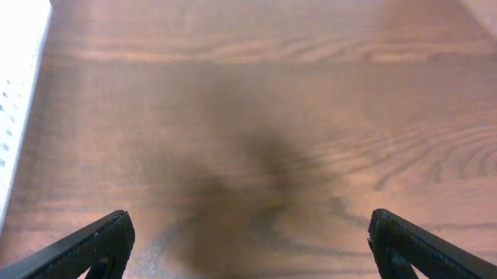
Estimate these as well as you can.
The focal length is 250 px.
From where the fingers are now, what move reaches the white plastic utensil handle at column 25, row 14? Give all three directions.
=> 229mm left, 81mm up and 214mm forward
